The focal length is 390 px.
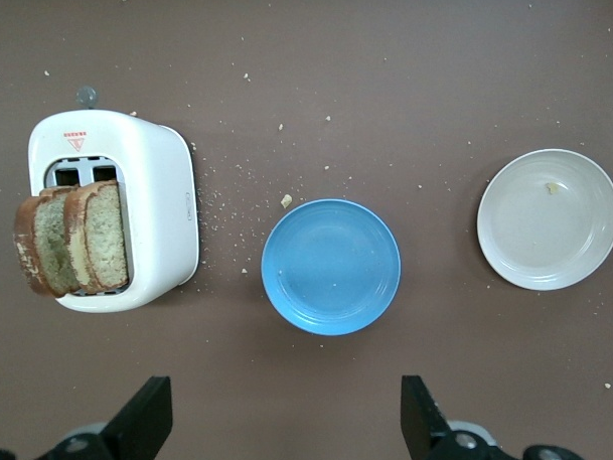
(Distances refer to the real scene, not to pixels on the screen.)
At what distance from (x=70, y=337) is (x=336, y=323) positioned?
1.357 ft

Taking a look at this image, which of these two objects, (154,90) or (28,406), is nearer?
(154,90)

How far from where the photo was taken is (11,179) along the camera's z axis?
1.911 ft

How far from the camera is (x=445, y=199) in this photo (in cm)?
56.0

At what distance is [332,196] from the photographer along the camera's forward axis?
0.566m

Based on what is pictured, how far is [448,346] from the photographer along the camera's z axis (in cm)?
58.3

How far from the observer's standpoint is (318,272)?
57.3 centimetres

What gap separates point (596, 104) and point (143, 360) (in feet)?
2.505

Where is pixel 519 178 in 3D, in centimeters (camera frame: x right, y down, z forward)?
(30.2, -7.3, 54.5)

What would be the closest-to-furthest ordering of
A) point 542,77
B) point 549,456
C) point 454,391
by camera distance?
point 549,456
point 542,77
point 454,391

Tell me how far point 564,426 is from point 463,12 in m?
0.632

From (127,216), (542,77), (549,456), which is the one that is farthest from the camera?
(542,77)

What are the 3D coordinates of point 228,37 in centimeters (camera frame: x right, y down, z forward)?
(-10.8, -26.9, 54.9)

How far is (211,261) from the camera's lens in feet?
1.913

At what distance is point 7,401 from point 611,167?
98.3 cm

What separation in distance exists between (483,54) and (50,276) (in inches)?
23.29

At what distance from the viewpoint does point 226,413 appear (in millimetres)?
608

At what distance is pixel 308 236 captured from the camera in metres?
0.565

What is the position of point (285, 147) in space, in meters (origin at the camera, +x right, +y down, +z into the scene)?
(-0.030, -0.118, 0.562)

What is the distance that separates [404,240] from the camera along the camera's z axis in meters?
0.569

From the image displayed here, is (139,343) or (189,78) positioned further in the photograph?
(139,343)

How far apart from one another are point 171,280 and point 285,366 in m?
0.230

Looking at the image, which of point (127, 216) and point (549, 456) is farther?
point (127, 216)
